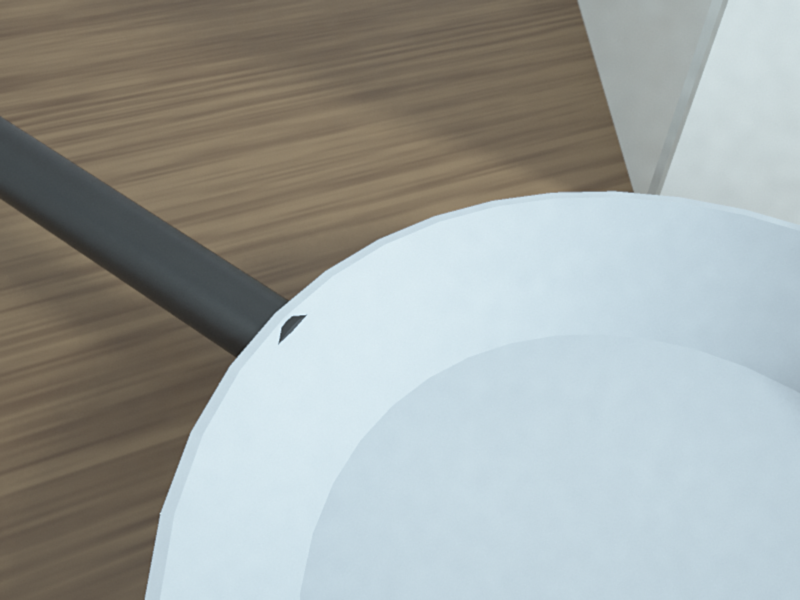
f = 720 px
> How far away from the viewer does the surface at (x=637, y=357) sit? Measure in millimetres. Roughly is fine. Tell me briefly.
Depth: 243 mm.
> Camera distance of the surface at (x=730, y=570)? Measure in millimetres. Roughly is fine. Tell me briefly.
I'd say 192 mm.
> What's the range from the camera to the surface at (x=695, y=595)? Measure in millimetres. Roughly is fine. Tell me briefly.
Looks like 187 mm.
